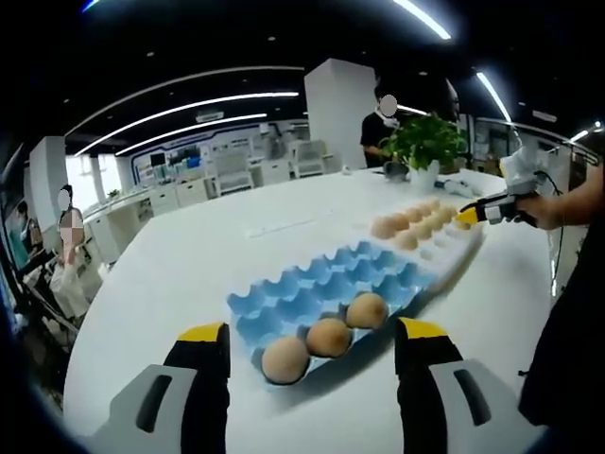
the surface at <420, 111>/the surface at <461, 195> closer to camera: The surface at <461, 195>
farther item, the surface at <302, 70> vs the surface at <237, 168>: The surface at <302, 70>
the surface at <355, 146> distance from lens: 9.8 feet
